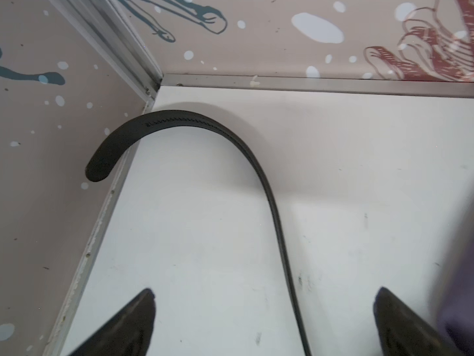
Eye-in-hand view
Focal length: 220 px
- Looking at the image, how far left or right of the fingertips is the belt seen at (270, 199) (inches)?
- About 0.3 inches to the right.
- Would a 2 inches advance of the TCP along its approach vector fall short of the belt seen at (270, 199)? True or false?
- True.
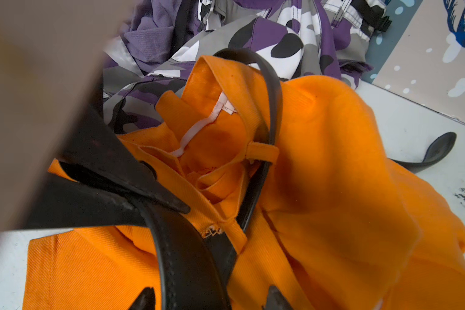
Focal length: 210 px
- Looking at the image, how far left or right of the fingertips is the black belt seen at (187, 267) (inches)?
- About 0.4 inches to the left.
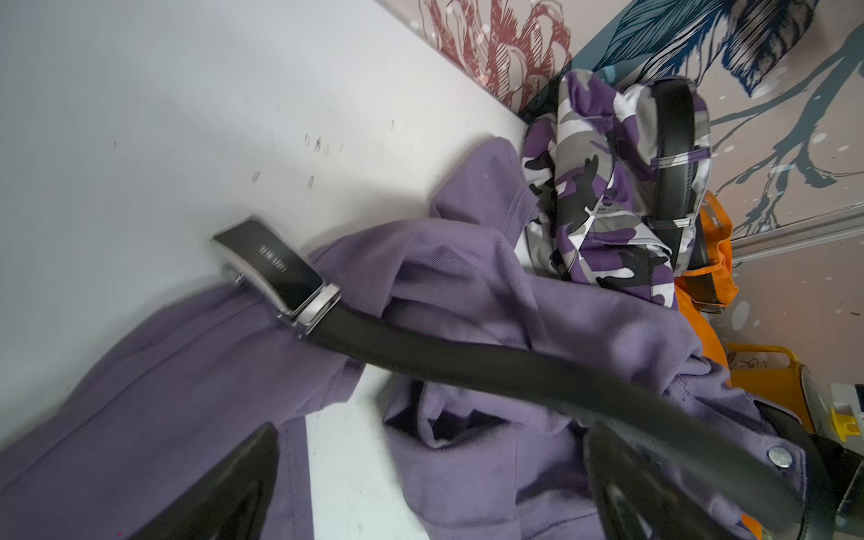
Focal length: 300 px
- Looking at the image, how far left or right of the fingertips is the buckle seen at (276, 271) (inches)?
- About 3.6 inches to the left.
